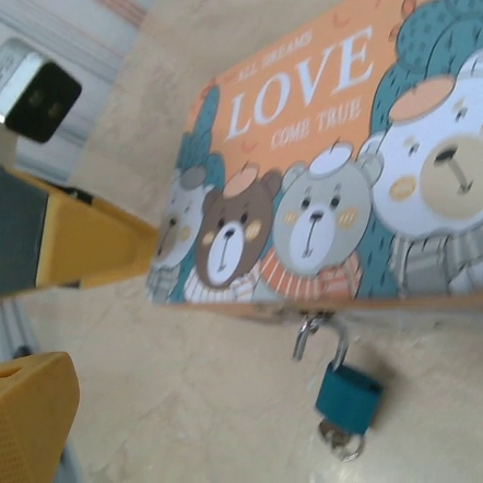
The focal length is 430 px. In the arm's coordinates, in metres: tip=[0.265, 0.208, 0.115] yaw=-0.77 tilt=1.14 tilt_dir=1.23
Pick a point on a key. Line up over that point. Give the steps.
Key: pixel (342, 439)
Where the gripper would land: (477, 411)
Gap right in the image ~ -0.063 m
Gap up in the image ~ -0.007 m
Image right, in the arm's axes = (cos(yaw), sin(yaw)) = (cos(-0.77), sin(-0.77)) = (0.718, -0.696)
Image up, in the arm's axes = (-sin(yaw), cos(yaw)) = (0.696, 0.718)
Move = gap right * image right + gap up * image up = -0.063 * (0.718, -0.696) + (-0.007) * (0.696, 0.718) = (-0.050, 0.039) m
New position = tip + move = (0.265, 0.208) + (-0.050, 0.039) = (0.215, 0.247) m
Length of the move = sqrt((-0.050)**2 + 0.039**2) = 0.063 m
Lined up before the move (within 0.02 m)? 0.063 >= 0.02, so no
